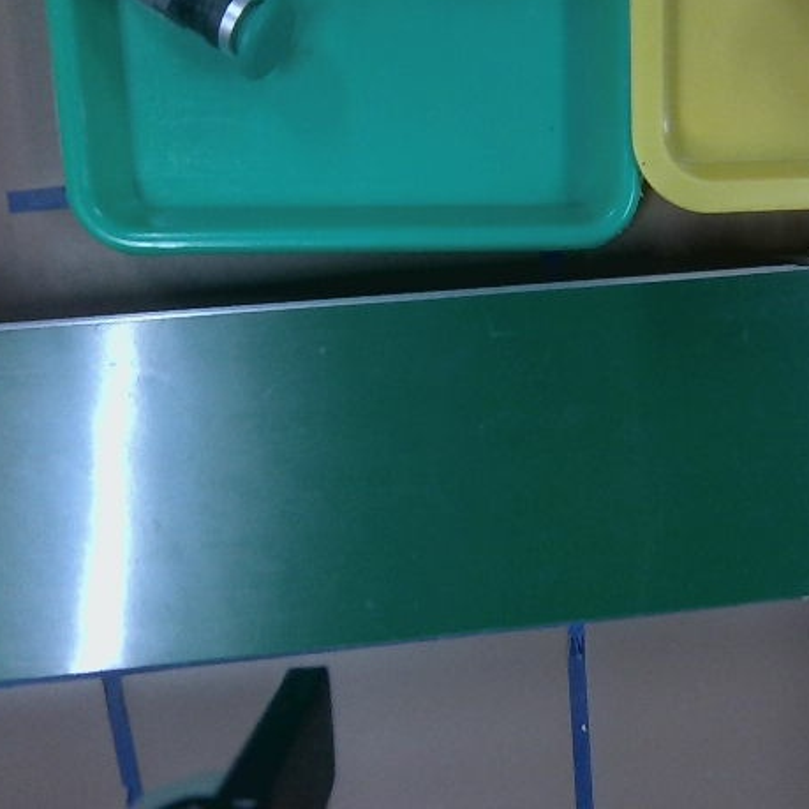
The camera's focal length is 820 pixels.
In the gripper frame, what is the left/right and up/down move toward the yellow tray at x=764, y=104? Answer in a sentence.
Move the gripper 10.7 cm right and 16.6 cm up.

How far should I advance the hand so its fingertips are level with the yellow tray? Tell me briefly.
25.5 cm forward.

